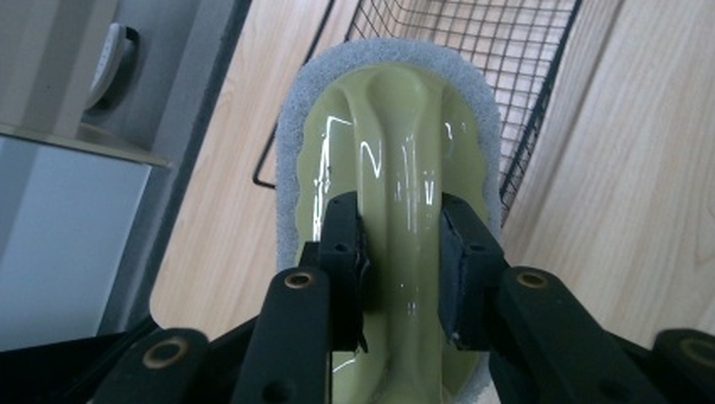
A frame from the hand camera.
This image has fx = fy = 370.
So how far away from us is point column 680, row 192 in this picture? 23 centimeters
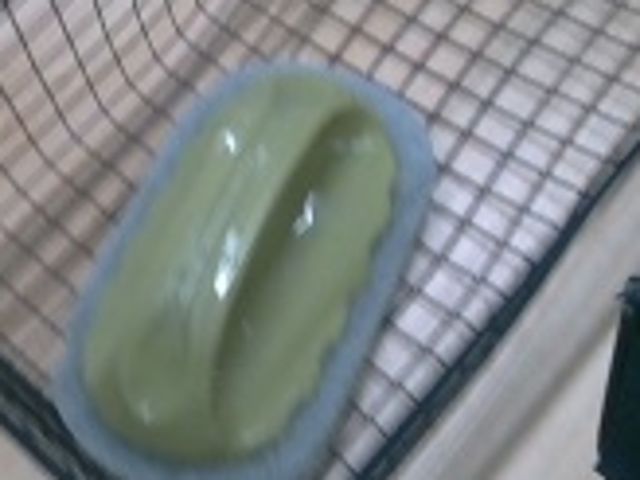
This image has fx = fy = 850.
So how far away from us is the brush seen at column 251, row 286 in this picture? 22 centimeters
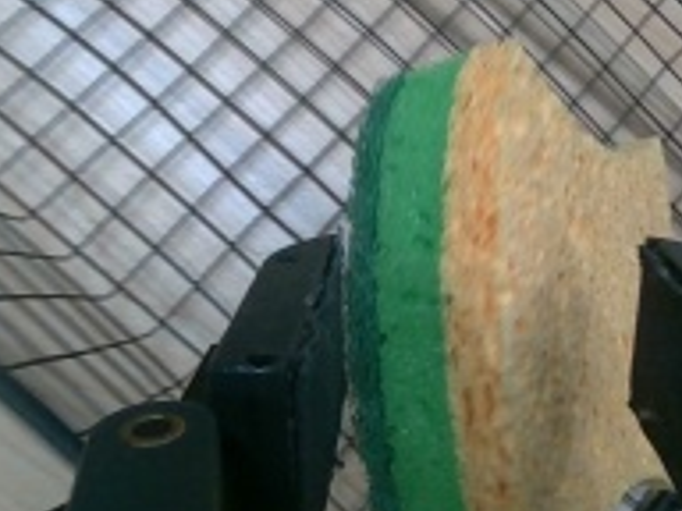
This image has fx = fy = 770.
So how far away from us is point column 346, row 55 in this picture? 20 centimeters
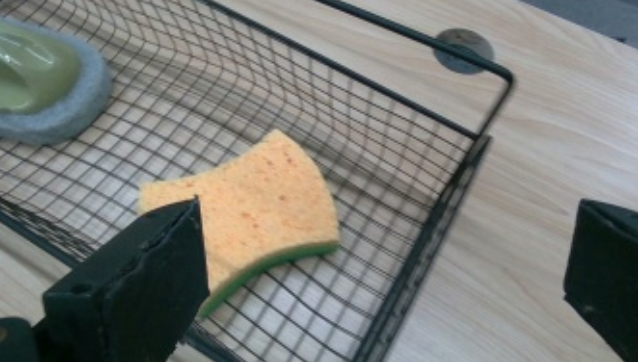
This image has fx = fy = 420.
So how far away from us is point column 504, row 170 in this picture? 27 centimeters
